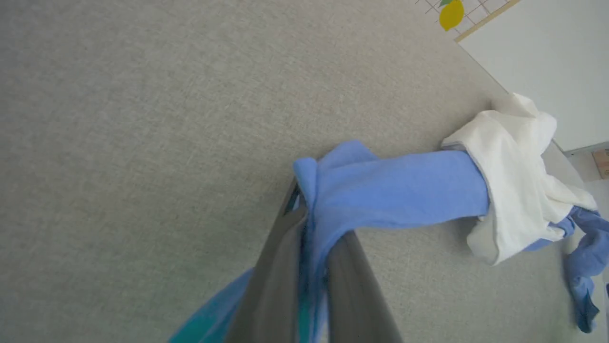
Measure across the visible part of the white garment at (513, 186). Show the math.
Physical size ≈ 13.8 cm
Edge pixels: (478, 113), (539, 238)
Size in the image = √((539 − 478)² + (238 − 113)²) = 139 px
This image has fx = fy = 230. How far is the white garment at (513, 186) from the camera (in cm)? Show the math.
Depth = focal length × physical size ÷ size in the image = 230 × 13.8 ÷ 139 = 22.8 cm
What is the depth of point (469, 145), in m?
0.209
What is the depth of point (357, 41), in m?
0.224
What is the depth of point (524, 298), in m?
0.258
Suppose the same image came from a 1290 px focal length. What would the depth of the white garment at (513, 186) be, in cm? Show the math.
Depth = focal length × physical size ÷ size in the image = 1290 × 13.8 ÷ 139 = 128.1 cm
